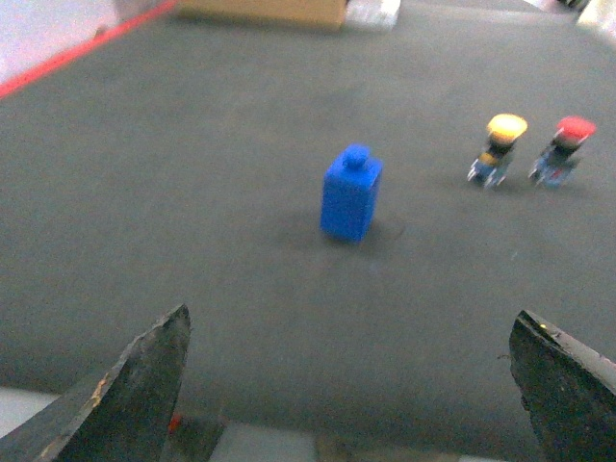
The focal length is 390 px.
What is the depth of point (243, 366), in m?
0.299
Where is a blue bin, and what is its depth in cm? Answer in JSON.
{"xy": [351, 182], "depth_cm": 35.6}
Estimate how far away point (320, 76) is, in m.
0.756
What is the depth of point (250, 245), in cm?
39.0
